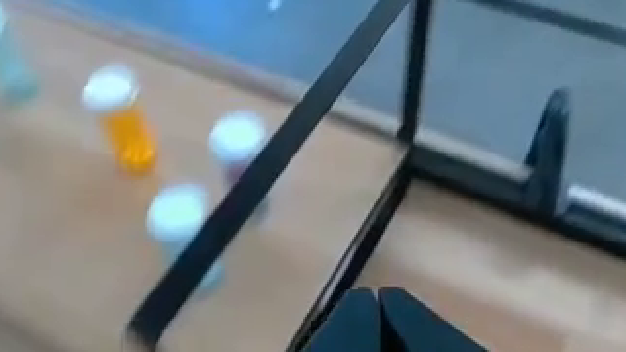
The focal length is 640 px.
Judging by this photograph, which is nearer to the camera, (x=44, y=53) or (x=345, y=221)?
(x=345, y=221)

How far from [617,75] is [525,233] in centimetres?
149.4

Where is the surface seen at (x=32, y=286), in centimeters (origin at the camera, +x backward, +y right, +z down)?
(-34.2, -15.2, 6.0)

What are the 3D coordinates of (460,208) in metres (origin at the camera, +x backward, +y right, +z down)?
(-0.418, 0.098, 0.022)

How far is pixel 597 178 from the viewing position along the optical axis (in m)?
1.491

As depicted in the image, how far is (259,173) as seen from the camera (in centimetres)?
20.6

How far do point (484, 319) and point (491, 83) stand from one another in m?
1.415

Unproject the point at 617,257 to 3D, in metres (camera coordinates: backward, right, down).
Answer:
(-0.390, 0.190, 0.051)

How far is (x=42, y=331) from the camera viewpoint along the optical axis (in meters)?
0.325

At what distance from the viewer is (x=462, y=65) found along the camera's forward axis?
173.6cm

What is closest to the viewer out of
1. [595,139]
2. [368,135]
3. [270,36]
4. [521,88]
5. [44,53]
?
[368,135]

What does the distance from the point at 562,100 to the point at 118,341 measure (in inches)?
12.96

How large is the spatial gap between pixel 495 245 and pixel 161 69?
25.4 cm

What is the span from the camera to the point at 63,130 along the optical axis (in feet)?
1.347

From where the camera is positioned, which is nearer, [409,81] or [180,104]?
[409,81]

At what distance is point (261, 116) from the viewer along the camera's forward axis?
41.1 cm

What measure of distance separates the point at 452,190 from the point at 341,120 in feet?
0.295

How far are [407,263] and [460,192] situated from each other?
6.5cm

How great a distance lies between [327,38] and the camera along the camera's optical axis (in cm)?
182.4

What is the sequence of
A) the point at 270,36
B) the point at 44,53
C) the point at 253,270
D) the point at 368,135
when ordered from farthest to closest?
the point at 270,36 > the point at 44,53 > the point at 368,135 > the point at 253,270

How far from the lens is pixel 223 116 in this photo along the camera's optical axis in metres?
0.413

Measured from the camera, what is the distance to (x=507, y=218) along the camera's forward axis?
0.411 meters

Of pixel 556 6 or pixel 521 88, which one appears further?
pixel 556 6
